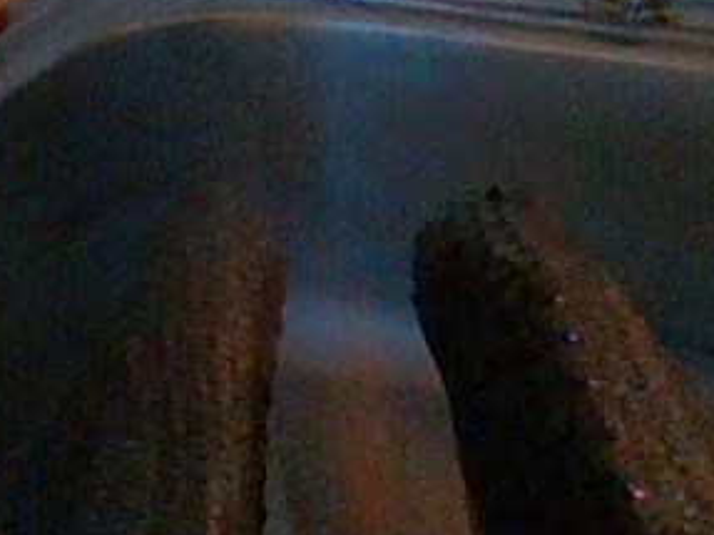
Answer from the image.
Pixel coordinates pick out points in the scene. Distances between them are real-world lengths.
Operator: Quick check: how far is point column 603, row 411 from point column 123, row 483?
Robot: ~3.2 centimeters.
Operator: Quick check: how far is point column 242, row 108 from point column 650, row 359?
Robot: ~35.2 centimeters.
Operator: Quick check: how far is point column 459, row 322 from point column 93, row 376?
Robot: ~3.2 centimeters.
Operator: What's the depth to point column 123, row 483?
Robot: ~6.4 centimeters.
Operator: How much distance separates the camera from point column 603, row 411?
Robot: ~7.0 centimeters.
